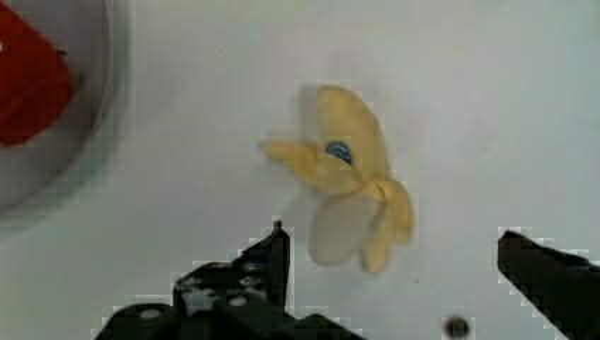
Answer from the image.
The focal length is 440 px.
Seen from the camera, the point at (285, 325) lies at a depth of 9.0 cm.
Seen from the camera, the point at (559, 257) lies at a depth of 13.6 cm.
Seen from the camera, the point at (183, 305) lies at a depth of 10.3 cm.
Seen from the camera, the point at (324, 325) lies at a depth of 8.6 cm.
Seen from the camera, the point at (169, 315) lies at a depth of 9.6 cm.
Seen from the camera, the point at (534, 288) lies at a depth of 14.4 cm.
